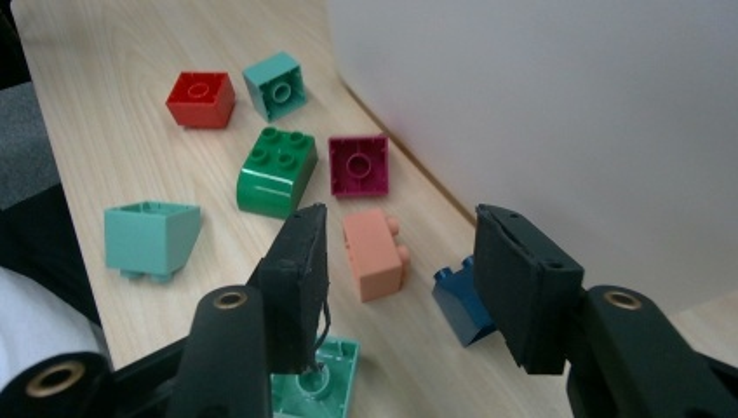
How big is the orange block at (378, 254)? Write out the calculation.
Real size ≈ 4.0 cm
Edges: (367, 210), (388, 293)
Size in pixels = sqrt((388 - 367)^2 + (293 - 210)^2) = 86 px
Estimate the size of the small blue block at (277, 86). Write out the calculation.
Real size ≈ 3.5 cm
Edges: (265, 59), (288, 111)
Size in pixels = sqrt((288 - 265)^2 + (111 - 59)^2) = 57 px
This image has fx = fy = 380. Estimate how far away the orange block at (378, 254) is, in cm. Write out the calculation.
Depth = focal length * real size / size in pixels = 380 * 4.0 / 86 = 17.7 cm
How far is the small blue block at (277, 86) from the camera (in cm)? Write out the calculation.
Depth = focal length * real size / size in pixels = 380 * 3.5 / 57 = 23.3 cm
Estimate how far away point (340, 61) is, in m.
0.245
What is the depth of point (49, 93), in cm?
27.1
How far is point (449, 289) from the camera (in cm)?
16.2
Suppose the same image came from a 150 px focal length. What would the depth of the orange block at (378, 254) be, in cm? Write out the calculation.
Depth = focal length * real size / size in pixels = 150 * 4.0 / 86 = 7.0 cm
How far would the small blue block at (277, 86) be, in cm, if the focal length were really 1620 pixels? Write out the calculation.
Depth = focal length * real size / size in pixels = 1620 * 3.5 / 57 = 99.5 cm
